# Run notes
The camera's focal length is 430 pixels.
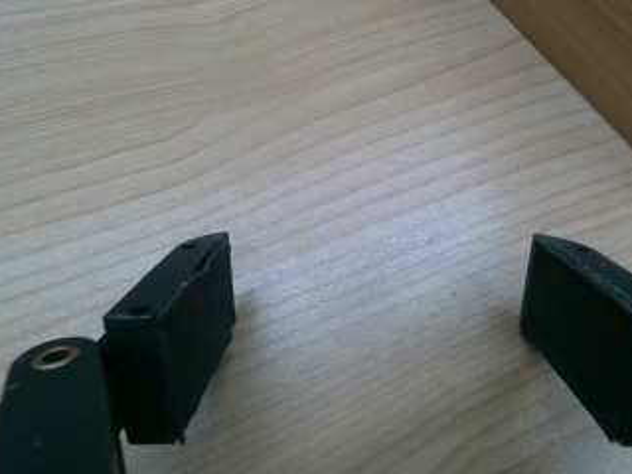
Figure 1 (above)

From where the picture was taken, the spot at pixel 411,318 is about 10.4 centimeters away.
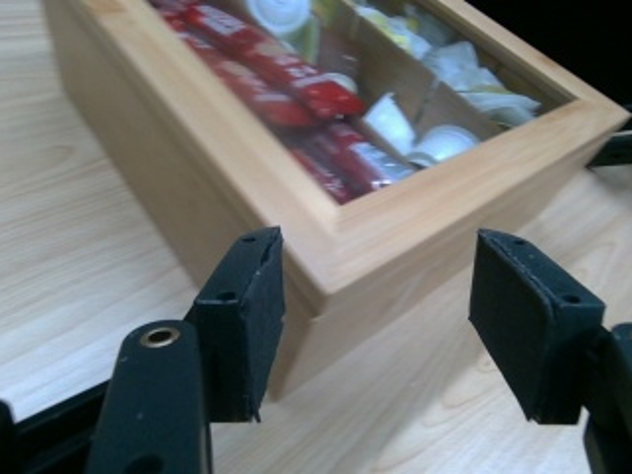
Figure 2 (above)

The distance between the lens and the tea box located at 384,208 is 13.9 centimeters.
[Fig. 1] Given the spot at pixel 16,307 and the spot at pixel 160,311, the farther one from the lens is the spot at pixel 16,307.
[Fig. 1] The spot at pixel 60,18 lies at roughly 16.7 centimeters from the camera.
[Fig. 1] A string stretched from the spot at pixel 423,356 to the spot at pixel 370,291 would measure 2.0 centimeters.
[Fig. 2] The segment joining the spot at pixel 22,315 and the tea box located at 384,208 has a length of 15.3 centimeters.
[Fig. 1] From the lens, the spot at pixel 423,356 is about 10.0 centimeters away.
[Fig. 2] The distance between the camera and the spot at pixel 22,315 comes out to 18.0 centimeters.
